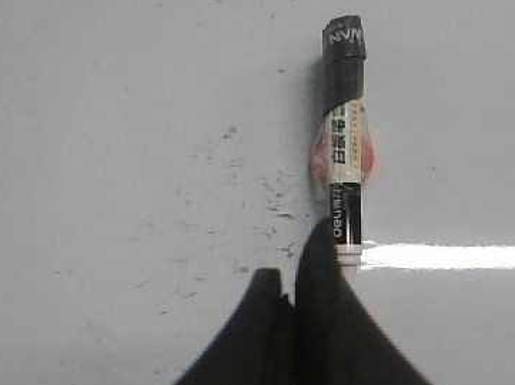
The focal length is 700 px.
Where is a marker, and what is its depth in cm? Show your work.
Position in the image: (343, 150)
Endpoints: (314, 145), (371, 145)
Apparent size = 371 - 314 = 57 px
Physical size ~ 2.7 cm
Depth = focal length * physical size / apparent size = 700 * 2.7 / 57 = 33.2 cm
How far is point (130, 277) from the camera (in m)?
0.33
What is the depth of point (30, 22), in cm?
35.8
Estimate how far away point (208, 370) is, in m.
0.09
